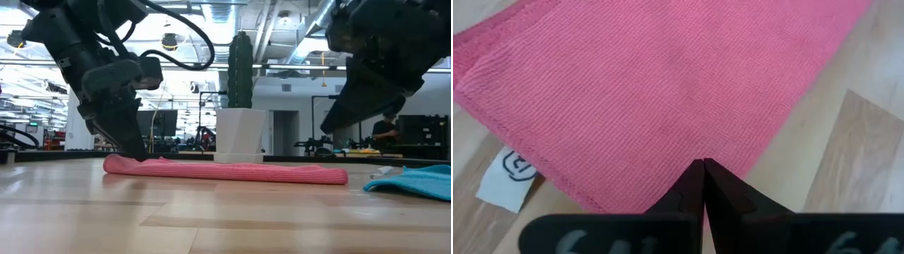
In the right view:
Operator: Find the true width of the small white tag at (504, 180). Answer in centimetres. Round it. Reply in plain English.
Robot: In reality, the small white tag at (504, 180) is 2 centimetres wide.
